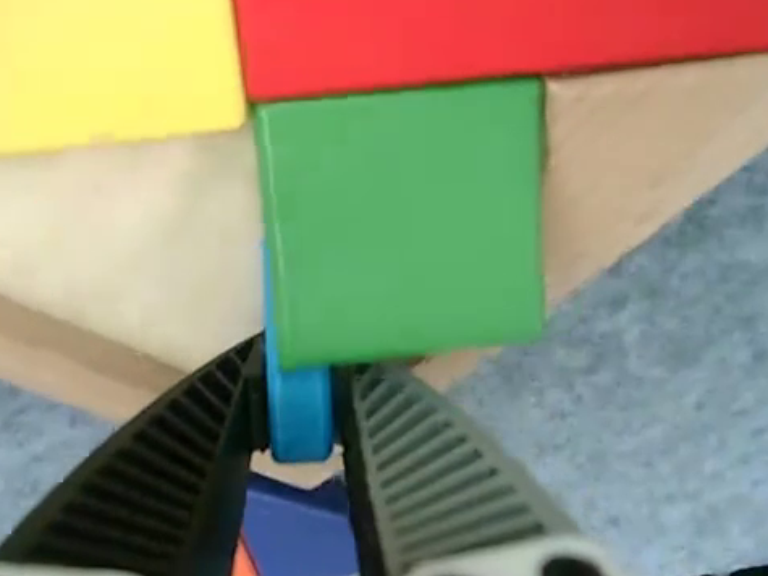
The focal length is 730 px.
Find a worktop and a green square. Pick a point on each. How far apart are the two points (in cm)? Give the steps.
Worktop: at (710, 316), depth ~ 14.0 cm
Green square: at (403, 225), depth ~ 9.5 cm
Difference across the image ~ 6.5 cm
Depth difference = 14.0 - 9.5 = 4.5 cm
Straight-line distance = sqrt(difference across the image**2 + depth difference**2) = sqrt(6.5**2 + 4.5**2) = 7.9 cm
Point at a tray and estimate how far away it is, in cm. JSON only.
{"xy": [33, 251], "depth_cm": 10.4}
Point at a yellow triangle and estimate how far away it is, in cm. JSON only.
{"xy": [16, 7], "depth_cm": 7.4}
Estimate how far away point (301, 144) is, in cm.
8.8
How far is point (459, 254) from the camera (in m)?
0.097
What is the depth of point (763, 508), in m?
0.198
